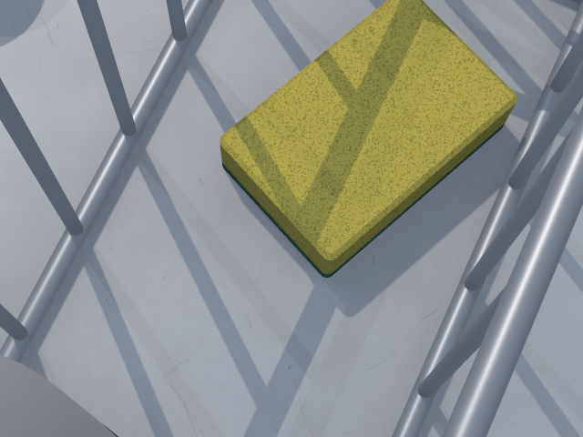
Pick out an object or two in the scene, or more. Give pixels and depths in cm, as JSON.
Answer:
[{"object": "sponge", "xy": [365, 131], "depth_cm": 47.2}]

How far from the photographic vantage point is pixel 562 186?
11.04 inches

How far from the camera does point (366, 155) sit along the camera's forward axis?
0.47 m

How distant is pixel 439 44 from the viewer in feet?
1.58

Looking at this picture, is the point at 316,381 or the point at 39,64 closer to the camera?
the point at 316,381

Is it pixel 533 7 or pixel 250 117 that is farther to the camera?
pixel 533 7

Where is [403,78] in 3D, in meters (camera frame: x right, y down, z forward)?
(0.045, -0.056, 0.478)

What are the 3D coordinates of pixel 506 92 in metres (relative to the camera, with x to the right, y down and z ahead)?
(0.086, -0.050, 0.478)

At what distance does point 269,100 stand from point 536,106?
0.12 m

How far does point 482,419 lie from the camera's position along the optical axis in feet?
0.87

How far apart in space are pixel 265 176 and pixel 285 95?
3.5cm

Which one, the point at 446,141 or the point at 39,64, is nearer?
the point at 446,141

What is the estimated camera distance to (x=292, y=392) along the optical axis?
47.5cm

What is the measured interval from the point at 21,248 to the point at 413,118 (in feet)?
0.55

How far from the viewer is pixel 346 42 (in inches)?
18.98

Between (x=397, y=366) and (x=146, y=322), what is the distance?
0.336 feet

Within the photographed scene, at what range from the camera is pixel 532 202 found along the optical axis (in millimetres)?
361

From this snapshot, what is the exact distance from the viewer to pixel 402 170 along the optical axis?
468mm
